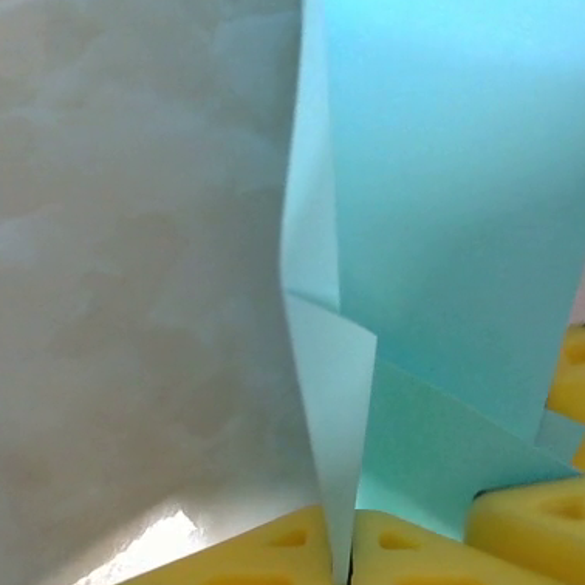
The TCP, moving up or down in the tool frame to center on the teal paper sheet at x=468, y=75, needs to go 6.5 centimeters up.
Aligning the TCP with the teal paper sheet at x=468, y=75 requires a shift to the right.
